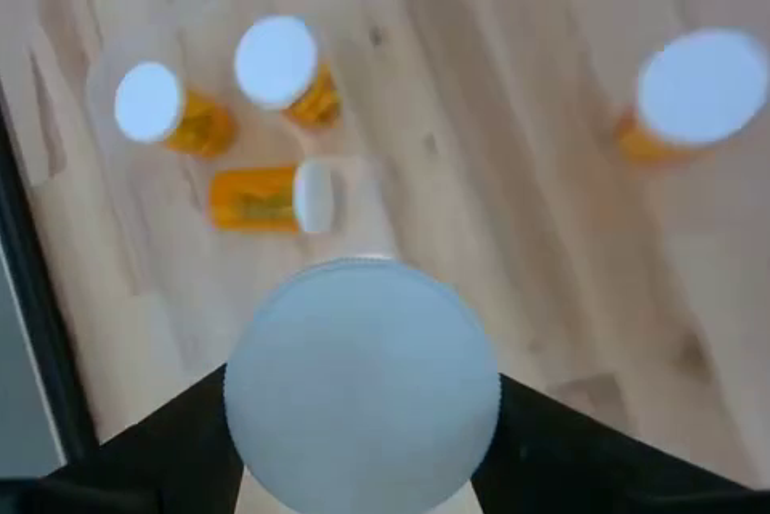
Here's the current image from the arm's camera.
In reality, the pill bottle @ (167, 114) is 36 mm wide.
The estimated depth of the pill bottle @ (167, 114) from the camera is 291 mm.
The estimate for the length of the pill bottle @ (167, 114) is 76 mm.
